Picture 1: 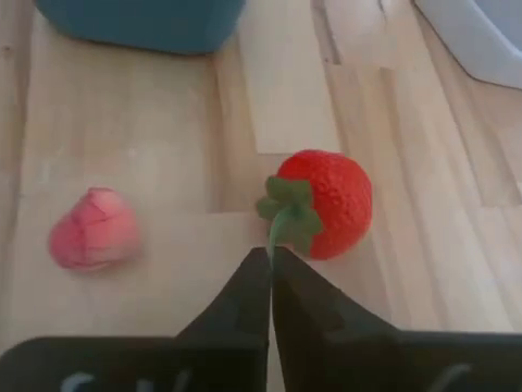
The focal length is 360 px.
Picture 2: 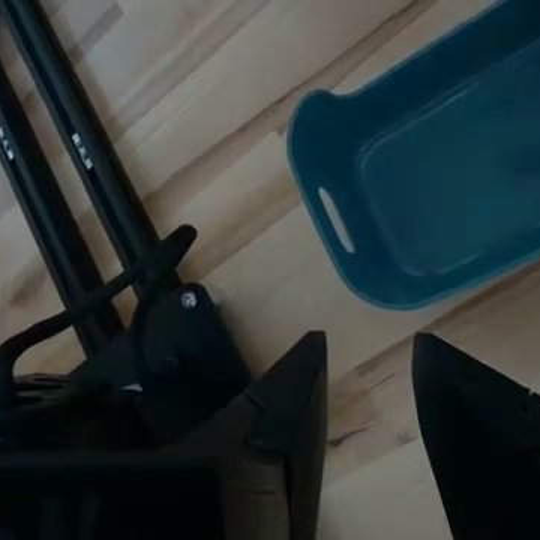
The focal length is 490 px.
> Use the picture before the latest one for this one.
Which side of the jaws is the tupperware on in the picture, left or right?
Left.
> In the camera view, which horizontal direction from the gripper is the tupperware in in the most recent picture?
Right.
